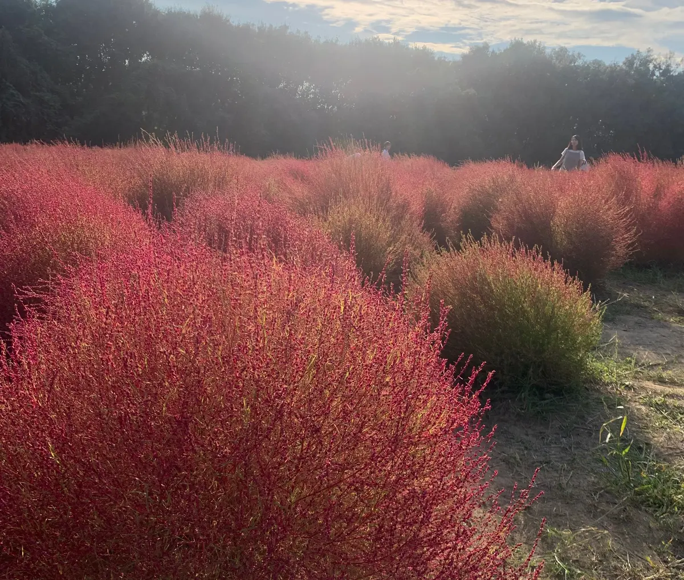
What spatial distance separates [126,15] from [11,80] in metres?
8.83

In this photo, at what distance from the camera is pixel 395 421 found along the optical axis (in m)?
1.52

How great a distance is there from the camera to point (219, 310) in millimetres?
1742

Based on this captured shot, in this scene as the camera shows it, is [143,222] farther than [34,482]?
Yes

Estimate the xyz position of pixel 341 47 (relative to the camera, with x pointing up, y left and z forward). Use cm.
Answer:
(1641, 6, 3341)

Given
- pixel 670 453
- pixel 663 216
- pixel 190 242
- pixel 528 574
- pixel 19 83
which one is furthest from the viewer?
pixel 19 83

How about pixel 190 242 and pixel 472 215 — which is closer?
pixel 190 242

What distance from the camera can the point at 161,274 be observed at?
197 cm

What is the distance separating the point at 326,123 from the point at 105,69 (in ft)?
39.2

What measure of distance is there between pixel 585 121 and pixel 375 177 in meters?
28.7

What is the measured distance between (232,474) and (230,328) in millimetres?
496

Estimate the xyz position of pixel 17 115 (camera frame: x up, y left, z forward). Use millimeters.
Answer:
(6954, 12919, 19703)

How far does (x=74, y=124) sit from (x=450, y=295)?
2338 cm

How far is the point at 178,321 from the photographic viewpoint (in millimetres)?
1644

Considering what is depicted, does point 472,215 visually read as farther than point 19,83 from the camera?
No

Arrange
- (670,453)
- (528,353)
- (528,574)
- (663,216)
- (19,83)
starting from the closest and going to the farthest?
(528,574)
(670,453)
(528,353)
(663,216)
(19,83)

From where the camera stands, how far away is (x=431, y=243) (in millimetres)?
6609

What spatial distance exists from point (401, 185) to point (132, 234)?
485cm

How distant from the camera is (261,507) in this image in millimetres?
1327

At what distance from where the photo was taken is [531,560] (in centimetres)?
219

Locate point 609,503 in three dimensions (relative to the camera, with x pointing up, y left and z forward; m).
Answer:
(-1.12, -1.41, 2.60)

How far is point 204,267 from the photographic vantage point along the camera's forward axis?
2098mm

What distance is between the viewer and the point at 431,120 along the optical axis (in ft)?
97.0
